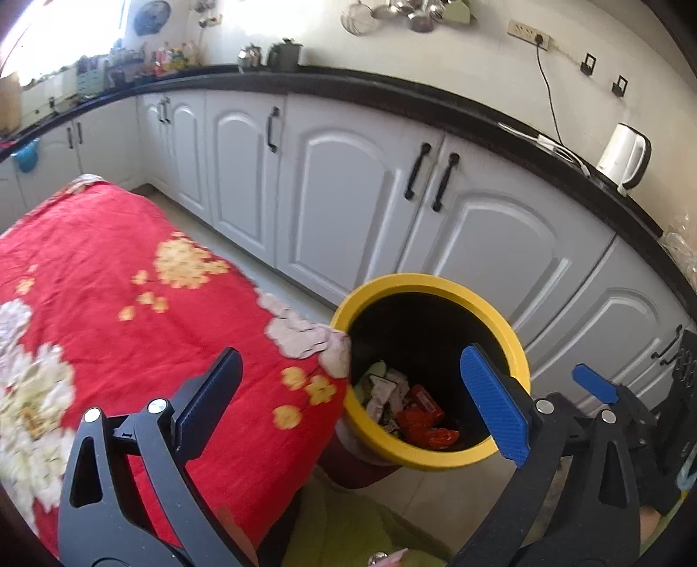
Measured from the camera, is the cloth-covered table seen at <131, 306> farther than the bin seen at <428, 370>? no
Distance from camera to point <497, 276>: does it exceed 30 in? no
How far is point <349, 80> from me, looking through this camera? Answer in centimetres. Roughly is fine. 45 cm
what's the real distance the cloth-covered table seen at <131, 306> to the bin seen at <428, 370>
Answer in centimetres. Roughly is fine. 47 cm
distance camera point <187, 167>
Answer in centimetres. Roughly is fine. 93 cm
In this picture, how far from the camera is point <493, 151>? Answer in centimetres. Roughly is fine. 38 cm
